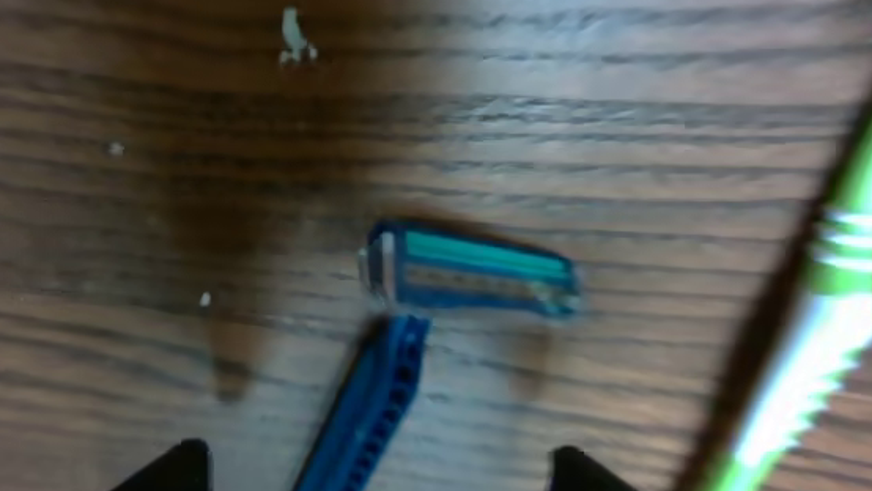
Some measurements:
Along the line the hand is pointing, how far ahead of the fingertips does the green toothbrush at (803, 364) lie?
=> Around 0.8 centimetres
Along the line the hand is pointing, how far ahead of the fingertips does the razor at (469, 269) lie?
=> Around 1.2 centimetres
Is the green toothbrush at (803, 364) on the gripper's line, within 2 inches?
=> No
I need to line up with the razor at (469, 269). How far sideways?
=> 1.6 centimetres to the right
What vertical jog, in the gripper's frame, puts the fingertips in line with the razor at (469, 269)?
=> 3.4 centimetres up
